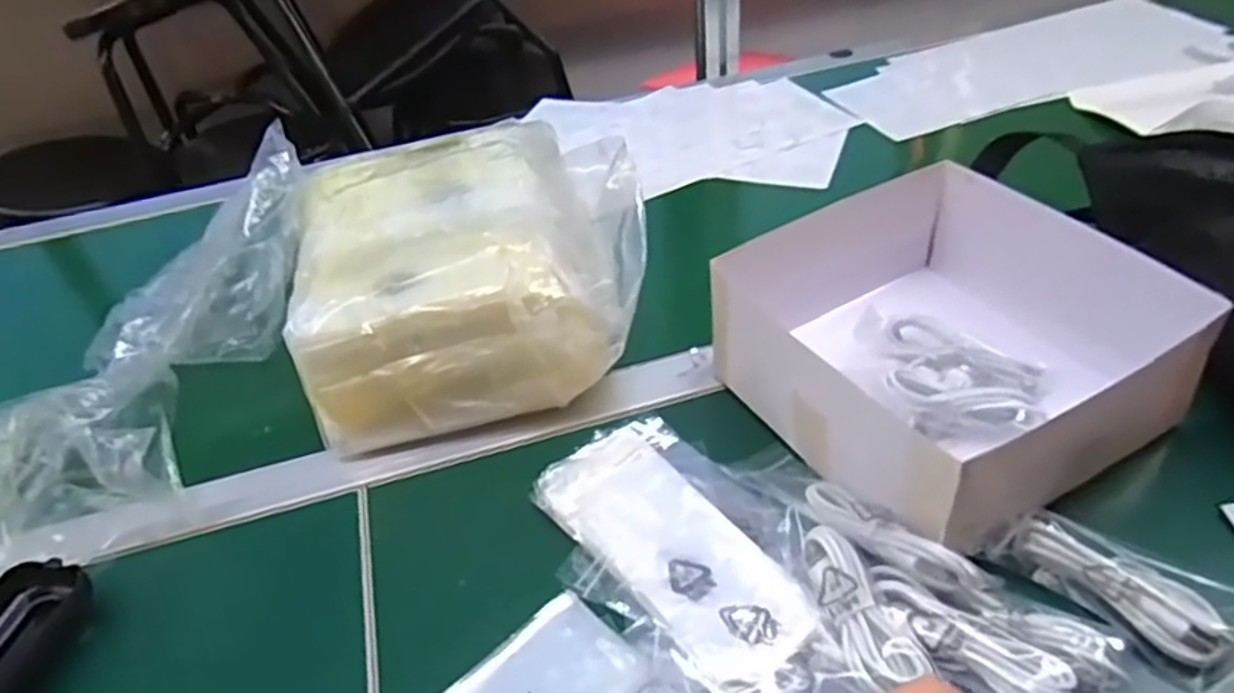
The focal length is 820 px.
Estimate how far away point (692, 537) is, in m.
0.449
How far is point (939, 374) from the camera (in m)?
0.501
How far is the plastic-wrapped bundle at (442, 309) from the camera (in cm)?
58.6
